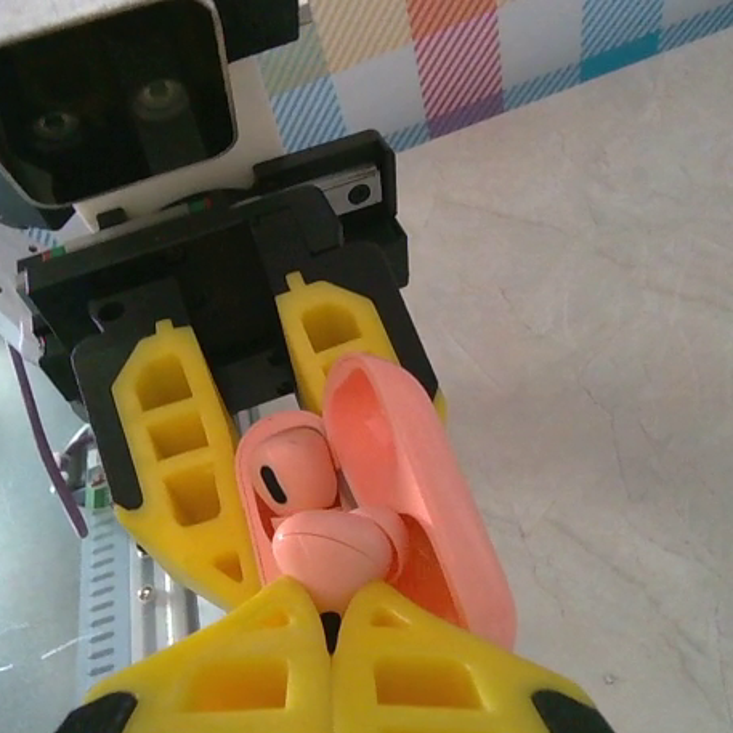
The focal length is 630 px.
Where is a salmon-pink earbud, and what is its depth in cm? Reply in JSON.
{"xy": [291, 464], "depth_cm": 11.2}
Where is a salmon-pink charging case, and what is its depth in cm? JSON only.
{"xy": [380, 425], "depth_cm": 11.4}
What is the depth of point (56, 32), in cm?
8.5
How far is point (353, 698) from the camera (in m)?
0.062
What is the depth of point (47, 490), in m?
0.514
